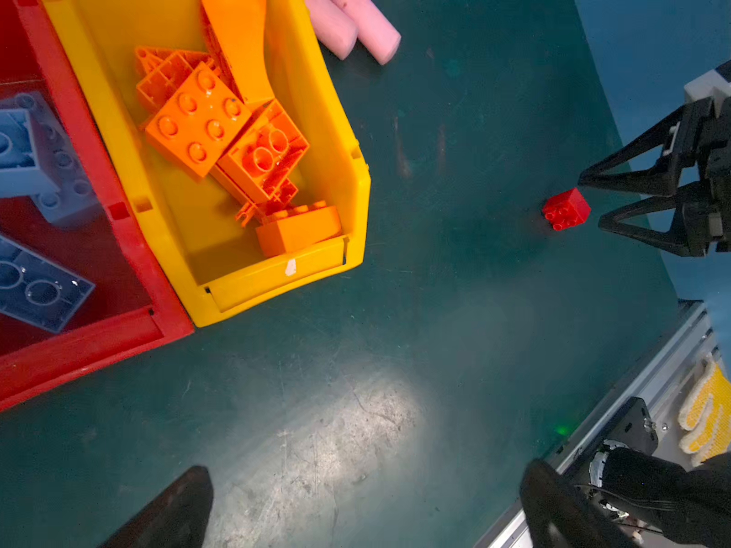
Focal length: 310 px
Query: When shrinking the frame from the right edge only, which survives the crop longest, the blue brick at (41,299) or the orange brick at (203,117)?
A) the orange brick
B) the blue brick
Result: B
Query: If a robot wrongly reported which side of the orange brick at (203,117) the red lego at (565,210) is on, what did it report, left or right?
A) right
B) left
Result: B
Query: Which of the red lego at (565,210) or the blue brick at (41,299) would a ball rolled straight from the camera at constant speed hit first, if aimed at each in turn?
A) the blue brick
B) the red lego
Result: A
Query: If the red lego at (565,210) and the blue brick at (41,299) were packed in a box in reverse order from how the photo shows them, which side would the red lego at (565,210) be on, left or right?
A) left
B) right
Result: A
